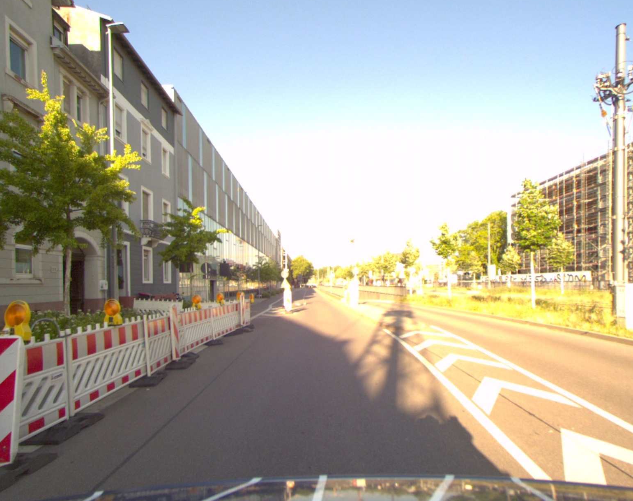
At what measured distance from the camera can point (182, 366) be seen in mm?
7438

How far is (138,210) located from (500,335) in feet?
68.8

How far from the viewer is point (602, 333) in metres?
9.41

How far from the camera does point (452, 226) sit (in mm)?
27144

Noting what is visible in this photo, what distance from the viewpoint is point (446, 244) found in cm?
2710

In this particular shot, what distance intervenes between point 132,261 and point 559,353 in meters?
21.4

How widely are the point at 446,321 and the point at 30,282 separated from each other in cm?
1607

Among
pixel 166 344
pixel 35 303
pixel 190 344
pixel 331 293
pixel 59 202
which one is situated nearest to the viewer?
pixel 166 344

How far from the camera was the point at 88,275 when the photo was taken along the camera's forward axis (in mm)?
18415

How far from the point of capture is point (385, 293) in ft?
140

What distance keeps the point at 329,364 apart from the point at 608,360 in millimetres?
5487

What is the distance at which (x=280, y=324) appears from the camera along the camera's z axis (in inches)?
631

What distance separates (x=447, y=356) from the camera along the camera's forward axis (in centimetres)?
803

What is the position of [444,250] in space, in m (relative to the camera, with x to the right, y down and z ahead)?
(9.13, 0.04, 26.53)

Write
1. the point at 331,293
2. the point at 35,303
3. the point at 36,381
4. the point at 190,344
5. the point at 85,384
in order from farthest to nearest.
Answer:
the point at 331,293
the point at 35,303
the point at 190,344
the point at 85,384
the point at 36,381

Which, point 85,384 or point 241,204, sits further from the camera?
point 241,204

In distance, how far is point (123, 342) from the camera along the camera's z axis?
5.53 metres

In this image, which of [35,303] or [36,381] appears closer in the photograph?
[36,381]

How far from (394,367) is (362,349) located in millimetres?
2266

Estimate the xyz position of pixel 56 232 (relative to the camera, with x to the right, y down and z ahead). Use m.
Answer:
(-6.71, -0.42, 9.87)

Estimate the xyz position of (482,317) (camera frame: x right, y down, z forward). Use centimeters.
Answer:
(726, 294, 1602)

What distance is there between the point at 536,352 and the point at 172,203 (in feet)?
88.1

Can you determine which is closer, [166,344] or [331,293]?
[166,344]
